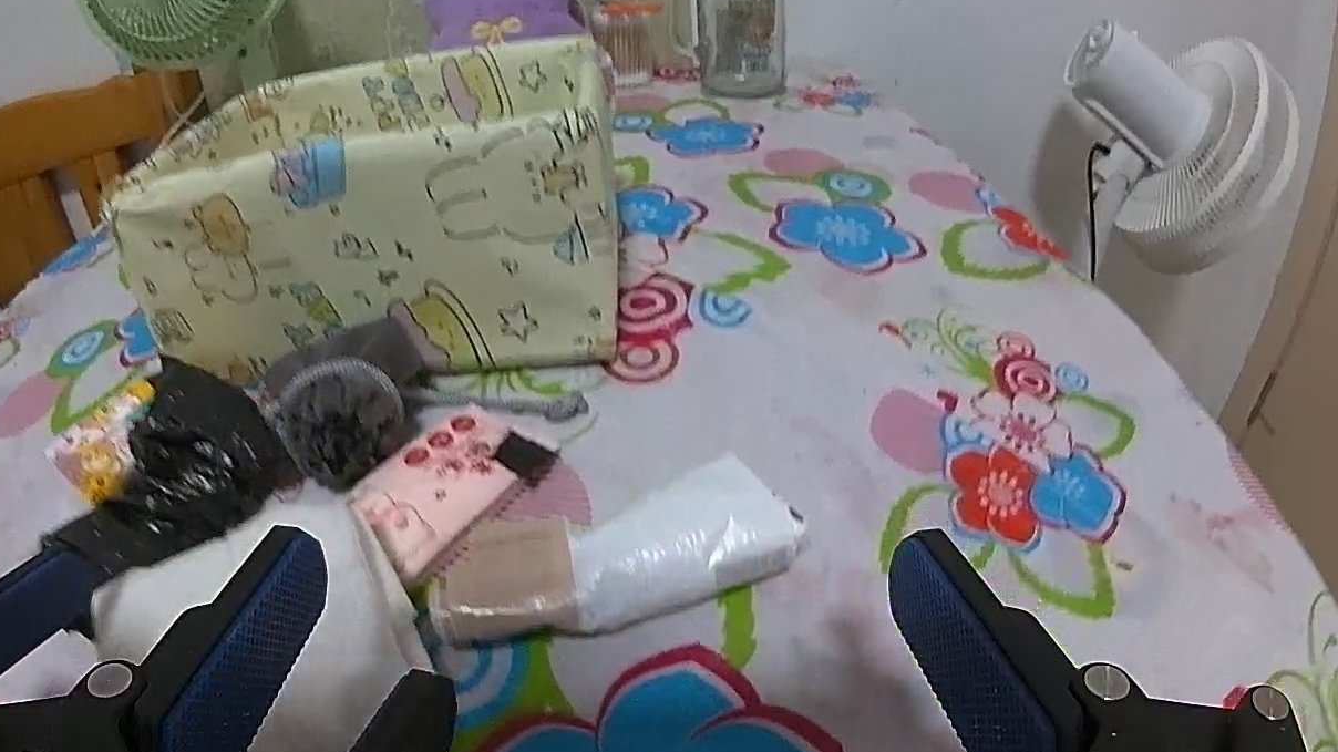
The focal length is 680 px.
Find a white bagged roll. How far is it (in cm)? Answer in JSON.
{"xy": [690, 557], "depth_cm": 16.3}
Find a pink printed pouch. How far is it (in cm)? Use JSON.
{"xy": [452, 485], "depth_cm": 19.9}
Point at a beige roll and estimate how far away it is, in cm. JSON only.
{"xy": [502, 585], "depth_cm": 15.6}
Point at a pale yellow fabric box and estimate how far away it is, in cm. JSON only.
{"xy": [380, 236], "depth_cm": 22.0}
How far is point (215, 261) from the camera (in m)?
0.221
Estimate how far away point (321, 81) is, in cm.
32.5
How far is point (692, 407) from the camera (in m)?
0.235
